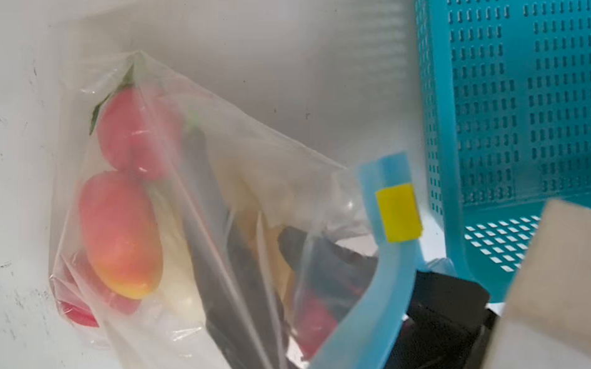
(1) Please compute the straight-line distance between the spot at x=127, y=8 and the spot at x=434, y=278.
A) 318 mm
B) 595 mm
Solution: A
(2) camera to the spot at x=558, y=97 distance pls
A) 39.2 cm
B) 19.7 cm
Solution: A
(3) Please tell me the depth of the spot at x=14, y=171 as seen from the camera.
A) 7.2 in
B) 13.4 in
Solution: B
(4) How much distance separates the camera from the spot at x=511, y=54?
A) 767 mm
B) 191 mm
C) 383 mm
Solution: C
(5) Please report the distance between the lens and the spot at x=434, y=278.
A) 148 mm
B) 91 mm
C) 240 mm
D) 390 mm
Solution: A
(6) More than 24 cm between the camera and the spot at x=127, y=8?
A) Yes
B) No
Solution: A
